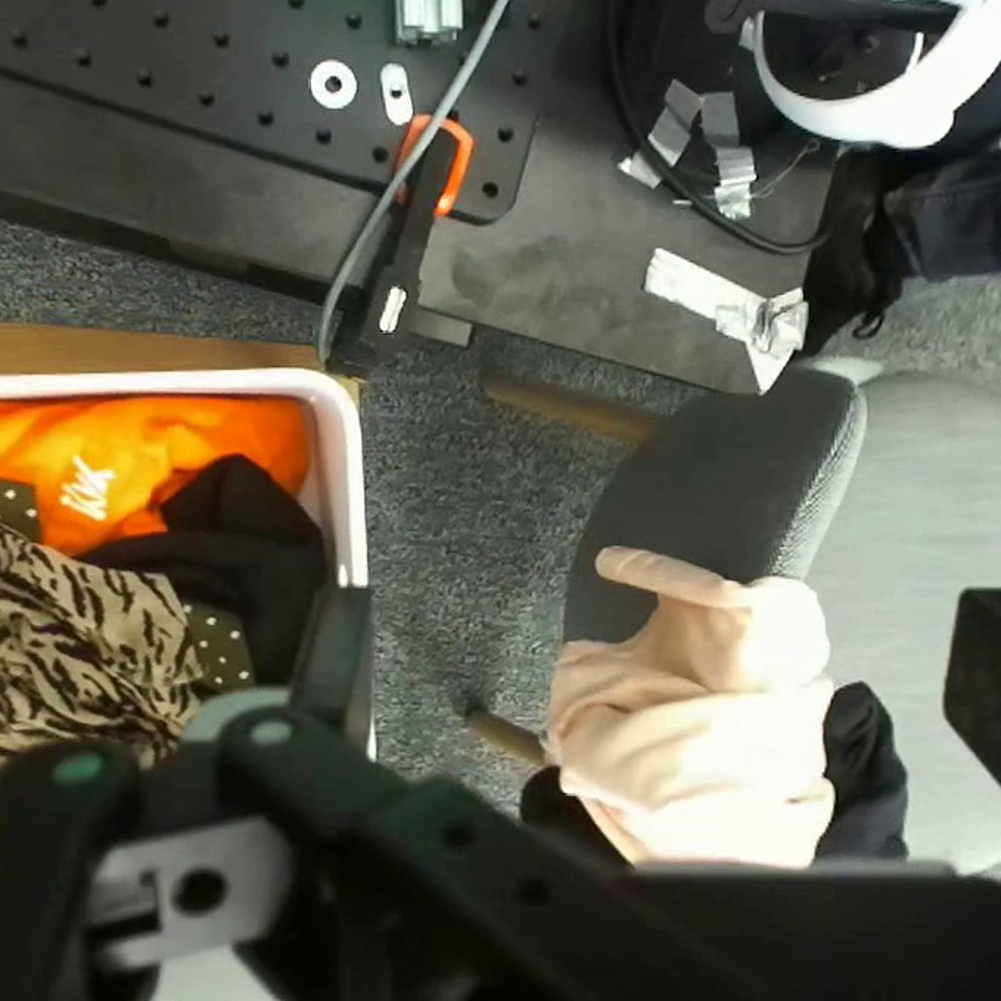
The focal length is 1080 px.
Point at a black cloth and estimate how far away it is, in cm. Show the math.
Position in the image: (238, 553)
Edges: (196, 600), (276, 483)
Size in pixels = √((276 - 196)² + (600 - 483)²) = 142 px
Real size ≈ 7.2 cm
Depth = focal length × real size / size in pixels = 1080 × 7.2 / 142 = 54.8 cm
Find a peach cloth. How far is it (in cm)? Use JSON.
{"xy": [689, 708], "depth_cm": 50.9}
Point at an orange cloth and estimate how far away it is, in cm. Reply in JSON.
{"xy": [106, 453], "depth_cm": 55.2}
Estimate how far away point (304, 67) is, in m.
0.458
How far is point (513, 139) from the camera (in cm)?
47.7
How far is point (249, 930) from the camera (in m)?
0.115
